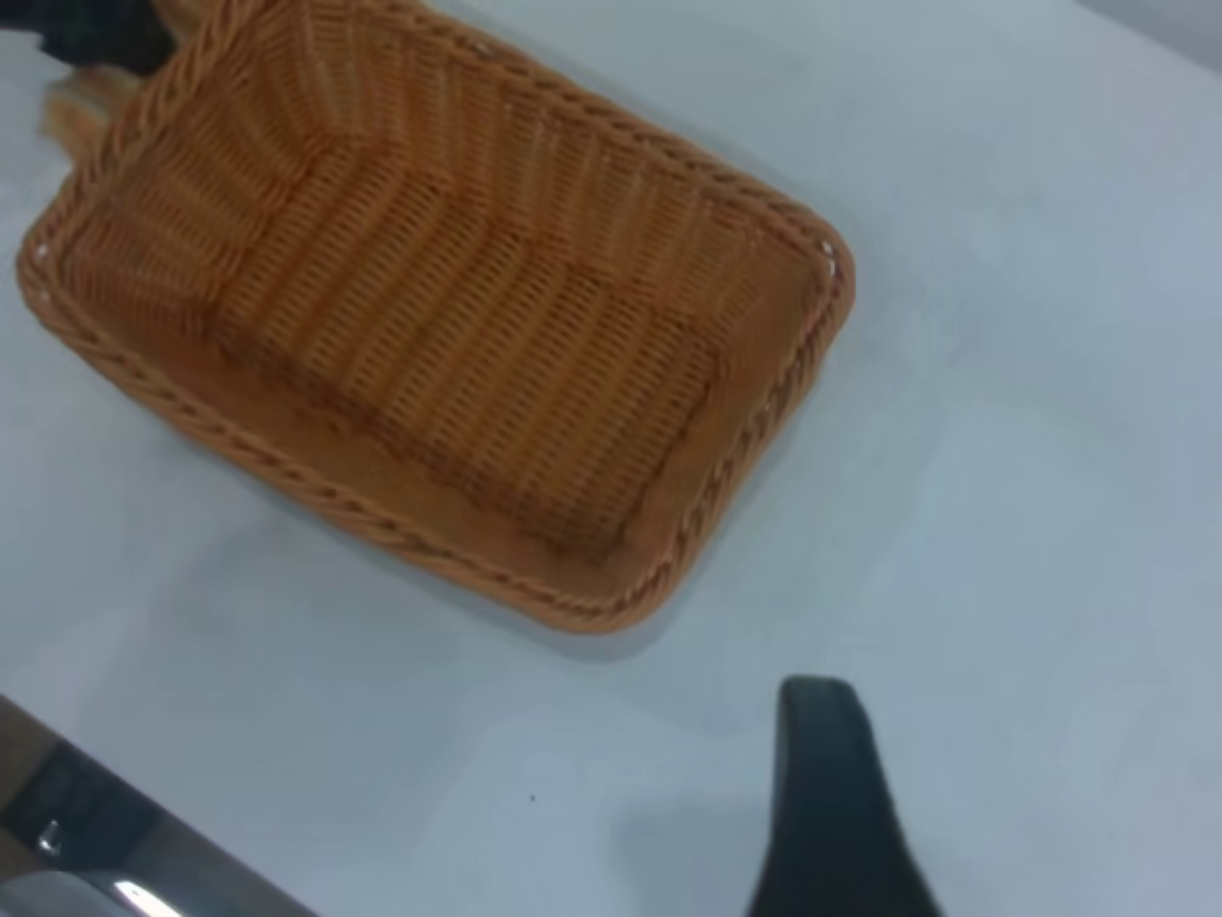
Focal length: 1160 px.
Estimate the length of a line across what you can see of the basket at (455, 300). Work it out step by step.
Actual size ≈ 29.7 cm
Edge pixels: (118, 118), (750, 464)
Size in pixels = √((750 - 118)² + (464 - 118)²) = 721 px
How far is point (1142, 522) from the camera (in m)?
0.535
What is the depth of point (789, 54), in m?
0.610
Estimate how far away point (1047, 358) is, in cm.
55.9
